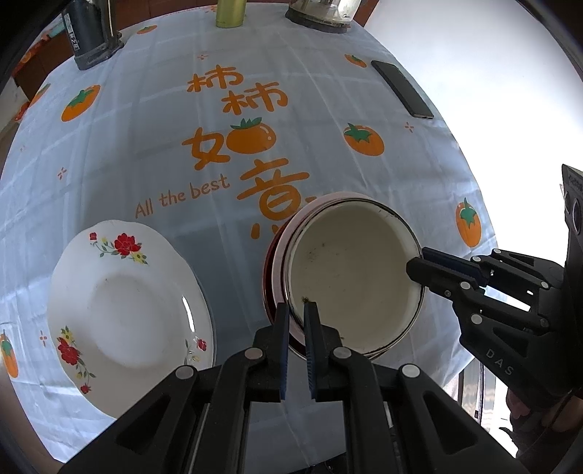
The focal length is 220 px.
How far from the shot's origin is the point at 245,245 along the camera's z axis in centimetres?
20.6

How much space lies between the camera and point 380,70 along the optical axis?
0.317m

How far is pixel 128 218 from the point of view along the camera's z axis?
0.183 meters

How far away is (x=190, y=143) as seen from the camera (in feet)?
0.695

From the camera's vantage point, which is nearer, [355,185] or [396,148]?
[355,185]

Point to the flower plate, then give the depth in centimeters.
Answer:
(120,310), 15.4 centimeters

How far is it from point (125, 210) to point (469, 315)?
0.298 m

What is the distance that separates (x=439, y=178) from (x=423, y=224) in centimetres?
10.6

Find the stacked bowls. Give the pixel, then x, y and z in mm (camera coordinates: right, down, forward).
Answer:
(349, 277), at (47, 22, 181)

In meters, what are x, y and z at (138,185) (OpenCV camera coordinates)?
(-0.167, -0.070, 0.191)

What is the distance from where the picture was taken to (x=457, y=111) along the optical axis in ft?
1.135

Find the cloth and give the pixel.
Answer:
(254, 55)

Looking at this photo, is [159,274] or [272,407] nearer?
[159,274]

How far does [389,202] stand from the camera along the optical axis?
0.830ft

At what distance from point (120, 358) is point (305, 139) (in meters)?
0.310

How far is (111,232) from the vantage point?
0.466 ft

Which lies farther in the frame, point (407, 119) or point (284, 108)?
point (407, 119)

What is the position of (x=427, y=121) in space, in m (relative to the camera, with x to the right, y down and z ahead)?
(0.255, -0.247, 0.320)

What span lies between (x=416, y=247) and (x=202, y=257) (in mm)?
183

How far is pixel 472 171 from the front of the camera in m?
0.329
